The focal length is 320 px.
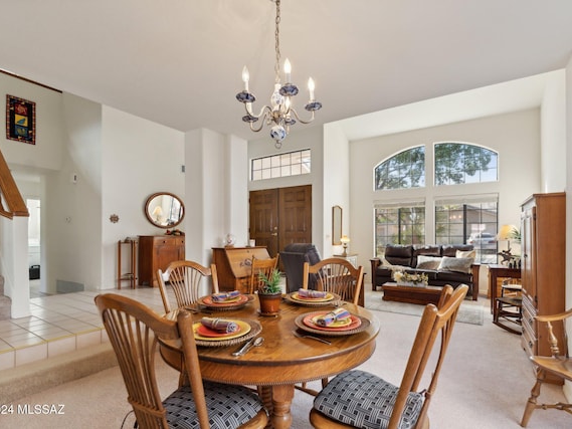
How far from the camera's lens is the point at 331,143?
6932mm

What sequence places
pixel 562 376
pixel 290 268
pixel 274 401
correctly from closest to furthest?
pixel 274 401, pixel 562 376, pixel 290 268

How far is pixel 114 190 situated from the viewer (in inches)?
232

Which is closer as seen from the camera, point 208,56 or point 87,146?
point 208,56

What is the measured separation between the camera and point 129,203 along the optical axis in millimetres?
6120

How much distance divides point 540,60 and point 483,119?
15.1ft

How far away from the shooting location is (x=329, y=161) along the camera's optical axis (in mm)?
6828

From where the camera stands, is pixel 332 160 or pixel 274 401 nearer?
pixel 274 401

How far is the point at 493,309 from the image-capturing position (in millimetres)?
4126

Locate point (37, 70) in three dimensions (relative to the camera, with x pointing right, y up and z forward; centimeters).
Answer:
(-189, 109, 255)

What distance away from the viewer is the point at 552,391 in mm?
2339

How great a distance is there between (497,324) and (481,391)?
1984mm

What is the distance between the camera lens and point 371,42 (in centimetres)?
211

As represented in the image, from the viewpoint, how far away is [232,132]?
4.03 m

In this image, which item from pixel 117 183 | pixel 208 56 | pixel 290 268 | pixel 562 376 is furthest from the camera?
pixel 117 183

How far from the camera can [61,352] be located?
2826mm

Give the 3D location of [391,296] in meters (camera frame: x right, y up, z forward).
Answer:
(1.76, -1.37, 5.33)

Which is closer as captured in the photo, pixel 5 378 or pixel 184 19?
pixel 184 19

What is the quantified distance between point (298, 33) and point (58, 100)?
628 cm

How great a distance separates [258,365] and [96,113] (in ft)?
20.1

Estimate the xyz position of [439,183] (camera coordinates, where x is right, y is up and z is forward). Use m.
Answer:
(3.26, 0.66, 6.75)

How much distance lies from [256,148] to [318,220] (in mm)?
2466

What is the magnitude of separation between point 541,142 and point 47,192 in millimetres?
9376
